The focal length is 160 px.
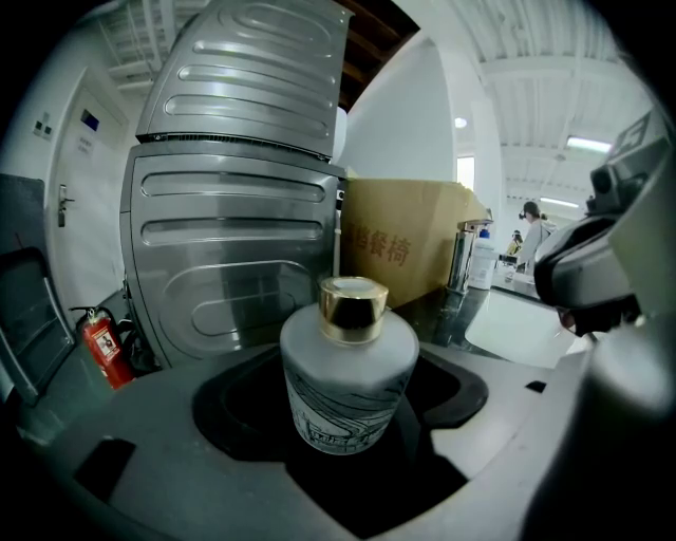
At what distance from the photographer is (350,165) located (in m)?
1.393

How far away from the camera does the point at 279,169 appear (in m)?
0.309

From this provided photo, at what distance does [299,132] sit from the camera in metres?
0.304

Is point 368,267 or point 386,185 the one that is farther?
point 368,267

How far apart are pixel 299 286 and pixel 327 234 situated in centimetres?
16.4

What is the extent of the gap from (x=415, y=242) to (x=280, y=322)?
0.450 meters

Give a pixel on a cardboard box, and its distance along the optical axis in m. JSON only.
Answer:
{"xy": [407, 247], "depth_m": 0.469}

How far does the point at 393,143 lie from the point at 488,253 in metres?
1.131

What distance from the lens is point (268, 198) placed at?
315 millimetres

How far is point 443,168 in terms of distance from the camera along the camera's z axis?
786mm

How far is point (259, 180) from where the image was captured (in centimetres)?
29.1

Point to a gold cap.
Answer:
[354, 306]

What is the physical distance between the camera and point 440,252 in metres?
0.404

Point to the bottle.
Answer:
(348, 375)

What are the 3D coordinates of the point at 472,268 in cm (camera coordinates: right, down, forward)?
(37.0, 0.1, 37.4)

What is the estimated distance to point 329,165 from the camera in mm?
376

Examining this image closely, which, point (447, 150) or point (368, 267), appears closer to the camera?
point (368, 267)

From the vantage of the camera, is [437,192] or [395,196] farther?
[395,196]

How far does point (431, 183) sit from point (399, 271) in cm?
28.2

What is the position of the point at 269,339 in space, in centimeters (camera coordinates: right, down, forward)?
(-19.5, 19.6, 39.4)
